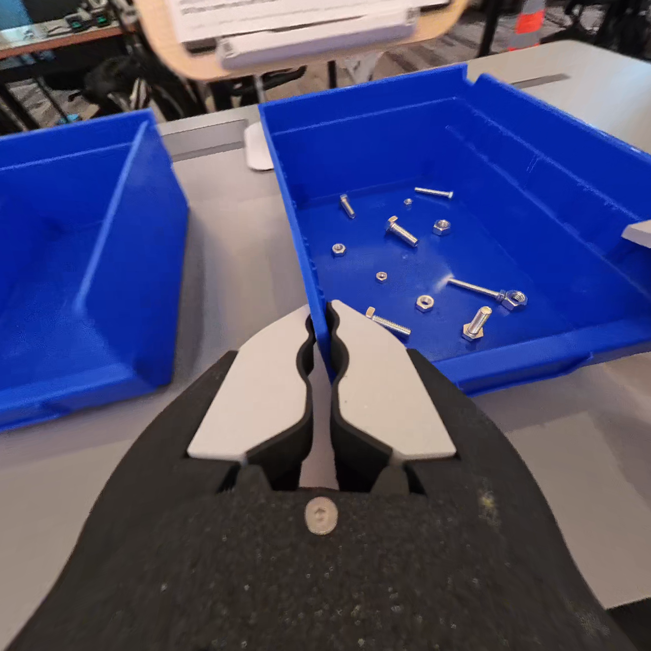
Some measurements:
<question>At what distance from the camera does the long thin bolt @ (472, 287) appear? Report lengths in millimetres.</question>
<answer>The depth is 232 mm.</answer>
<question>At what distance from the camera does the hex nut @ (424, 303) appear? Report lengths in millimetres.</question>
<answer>The depth is 234 mm.</answer>
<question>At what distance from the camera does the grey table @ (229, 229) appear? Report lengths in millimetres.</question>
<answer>The depth is 331 mm.</answer>
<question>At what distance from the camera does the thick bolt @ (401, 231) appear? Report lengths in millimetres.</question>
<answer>The depth is 273 mm.</answer>
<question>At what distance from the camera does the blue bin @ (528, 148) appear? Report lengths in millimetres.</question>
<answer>The depth is 219 mm.</answer>
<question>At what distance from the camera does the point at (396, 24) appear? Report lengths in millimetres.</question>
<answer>The depth is 279 mm.</answer>
